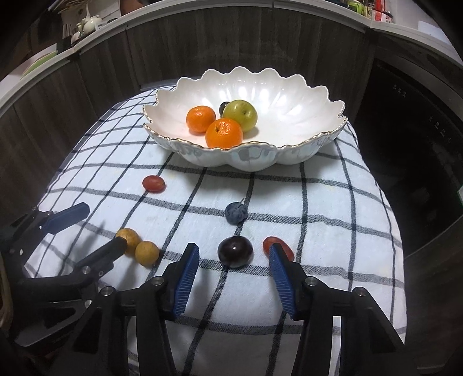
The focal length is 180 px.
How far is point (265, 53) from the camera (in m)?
0.491
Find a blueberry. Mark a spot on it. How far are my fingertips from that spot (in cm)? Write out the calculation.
Where the fingertips would meet: at (235, 247), depth ≈ 12.9 cm
Blueberry: at (236, 213), depth ≈ 16.3 cm
Forward = object depth - fingertip depth = 16.3 - 12.9 = 3.4 cm
Right of the fingertips ≈ 0.1 cm
Down from the fingertips ≈ -2.4 cm
Distance = sqrt(forward^2 + right^2 + down^2) = sqrt(3.4^2 + 0.1^2 + (-2.4)^2) = 4.2 cm
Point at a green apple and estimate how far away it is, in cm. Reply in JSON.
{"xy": [241, 115], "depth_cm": 21.3}
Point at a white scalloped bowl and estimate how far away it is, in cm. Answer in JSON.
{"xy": [289, 156], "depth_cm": 15.8}
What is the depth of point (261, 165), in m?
0.160
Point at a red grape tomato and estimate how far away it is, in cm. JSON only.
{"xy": [153, 184], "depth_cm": 18.9}
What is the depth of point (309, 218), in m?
0.167
